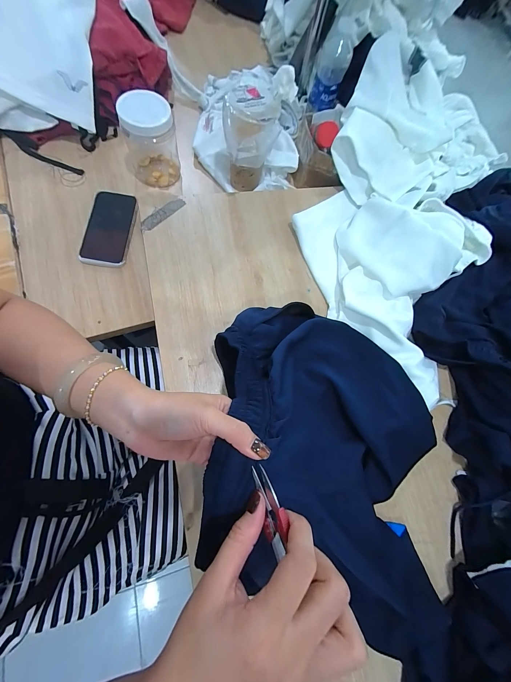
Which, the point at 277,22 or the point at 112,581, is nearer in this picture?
the point at 112,581

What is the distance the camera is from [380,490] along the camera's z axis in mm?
360

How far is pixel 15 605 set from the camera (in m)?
0.273

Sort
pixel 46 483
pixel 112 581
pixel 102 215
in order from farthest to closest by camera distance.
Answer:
pixel 102 215 > pixel 112 581 > pixel 46 483

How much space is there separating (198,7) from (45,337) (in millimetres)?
1086

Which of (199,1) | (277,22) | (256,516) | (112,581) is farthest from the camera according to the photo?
(199,1)

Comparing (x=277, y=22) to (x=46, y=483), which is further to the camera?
(x=277, y=22)

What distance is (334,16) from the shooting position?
0.531 meters

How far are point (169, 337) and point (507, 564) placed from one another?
1.840 feet

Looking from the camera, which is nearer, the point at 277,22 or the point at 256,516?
the point at 256,516

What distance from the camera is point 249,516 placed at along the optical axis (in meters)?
0.185

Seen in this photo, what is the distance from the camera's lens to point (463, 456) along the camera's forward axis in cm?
42.1

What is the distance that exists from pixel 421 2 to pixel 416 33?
75mm

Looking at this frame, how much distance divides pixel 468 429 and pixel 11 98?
97.0 cm

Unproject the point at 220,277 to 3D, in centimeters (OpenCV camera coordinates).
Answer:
(-6.4, -11.5, 45.4)

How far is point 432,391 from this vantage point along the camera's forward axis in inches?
16.18

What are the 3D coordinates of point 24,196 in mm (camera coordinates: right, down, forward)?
(-446, -279, 483)

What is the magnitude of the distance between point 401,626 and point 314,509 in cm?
22.0

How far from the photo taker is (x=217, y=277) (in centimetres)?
45.6

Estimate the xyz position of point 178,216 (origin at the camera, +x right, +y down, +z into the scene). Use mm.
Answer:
(-148, -239, 479)

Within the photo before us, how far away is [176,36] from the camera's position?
0.678 meters

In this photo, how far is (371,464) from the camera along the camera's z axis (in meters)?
0.361

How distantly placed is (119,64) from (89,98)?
0.110 m
